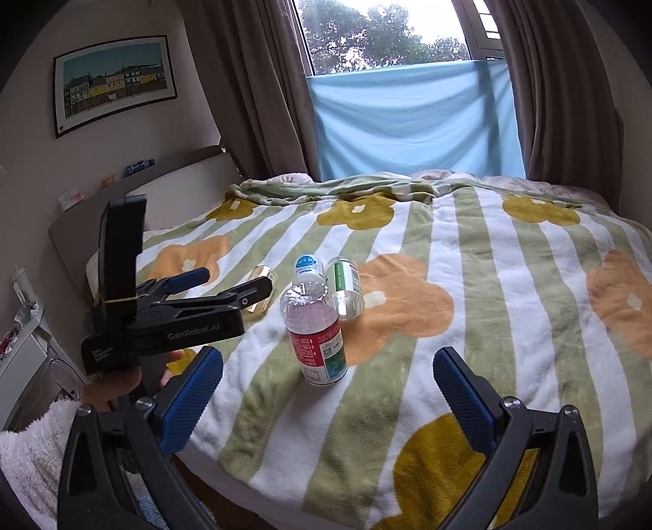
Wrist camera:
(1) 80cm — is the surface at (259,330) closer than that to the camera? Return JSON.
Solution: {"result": true}
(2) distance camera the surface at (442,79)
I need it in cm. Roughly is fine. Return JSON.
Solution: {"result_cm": 80}
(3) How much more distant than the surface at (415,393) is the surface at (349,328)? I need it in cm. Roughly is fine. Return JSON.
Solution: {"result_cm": 13}
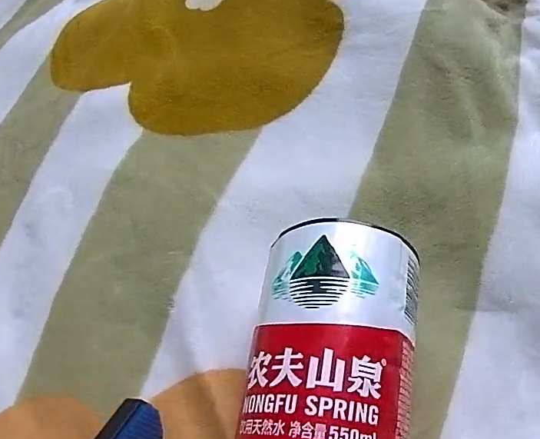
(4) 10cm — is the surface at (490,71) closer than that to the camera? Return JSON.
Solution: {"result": false}
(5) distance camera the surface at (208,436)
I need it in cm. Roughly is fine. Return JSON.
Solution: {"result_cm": 19}
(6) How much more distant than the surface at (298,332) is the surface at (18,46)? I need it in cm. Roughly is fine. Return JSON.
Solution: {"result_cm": 21}
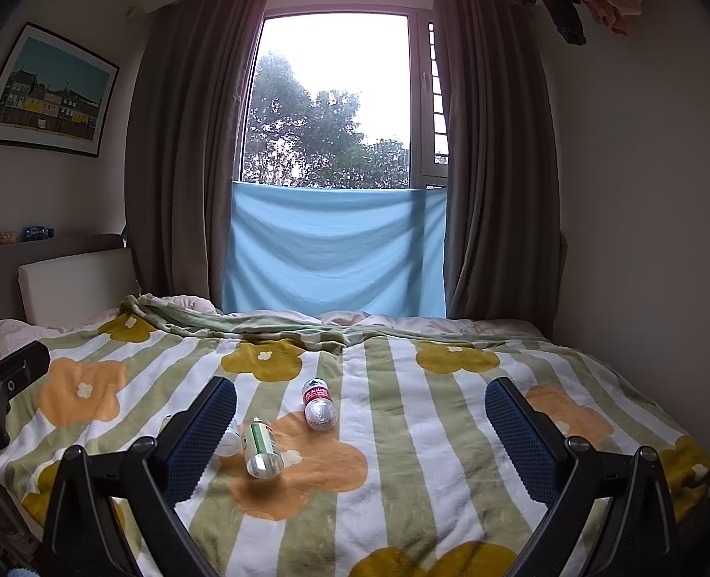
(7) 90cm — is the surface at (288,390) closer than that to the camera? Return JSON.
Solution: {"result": true}
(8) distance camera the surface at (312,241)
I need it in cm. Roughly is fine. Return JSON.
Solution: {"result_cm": 137}
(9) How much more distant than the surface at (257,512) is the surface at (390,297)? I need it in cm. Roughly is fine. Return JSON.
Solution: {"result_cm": 110}
